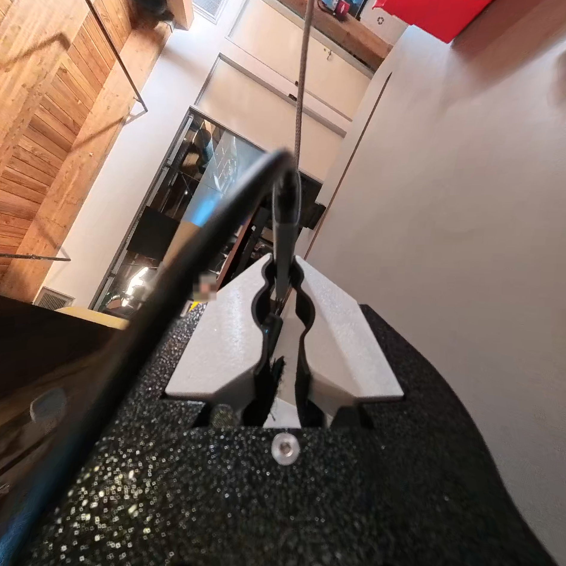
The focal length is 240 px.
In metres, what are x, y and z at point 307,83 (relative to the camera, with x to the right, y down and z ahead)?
(0.392, -3.298, 3.964)

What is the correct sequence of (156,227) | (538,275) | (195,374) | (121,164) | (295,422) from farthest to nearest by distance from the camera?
(121,164)
(156,227)
(295,422)
(538,275)
(195,374)

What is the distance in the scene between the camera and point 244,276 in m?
0.11

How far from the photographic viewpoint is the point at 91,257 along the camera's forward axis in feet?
11.19

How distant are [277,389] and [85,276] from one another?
13.720 feet

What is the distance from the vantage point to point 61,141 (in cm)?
304.3

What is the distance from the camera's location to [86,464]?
50 mm

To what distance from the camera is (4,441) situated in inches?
91.20

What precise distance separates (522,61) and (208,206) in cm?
400.1

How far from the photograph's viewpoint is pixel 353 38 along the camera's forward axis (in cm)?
273.4

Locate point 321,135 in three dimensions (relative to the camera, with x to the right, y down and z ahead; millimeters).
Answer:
(649, -2511, 4096)

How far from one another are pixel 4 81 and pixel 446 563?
3647mm

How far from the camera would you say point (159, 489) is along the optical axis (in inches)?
1.73

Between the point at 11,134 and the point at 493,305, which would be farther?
the point at 11,134

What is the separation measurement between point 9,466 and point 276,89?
221.13 inches

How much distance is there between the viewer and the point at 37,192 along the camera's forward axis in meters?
3.05

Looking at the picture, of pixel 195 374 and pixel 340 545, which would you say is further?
pixel 195 374

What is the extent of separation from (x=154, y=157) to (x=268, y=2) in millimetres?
3078

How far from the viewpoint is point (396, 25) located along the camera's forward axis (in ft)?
10.68

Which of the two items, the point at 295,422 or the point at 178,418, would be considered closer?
the point at 178,418

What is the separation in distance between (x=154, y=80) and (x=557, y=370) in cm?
492.3

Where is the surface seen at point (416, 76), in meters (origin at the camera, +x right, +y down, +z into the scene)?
(0.196, -0.304, 0.353)

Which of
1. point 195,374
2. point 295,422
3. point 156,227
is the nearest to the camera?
point 195,374
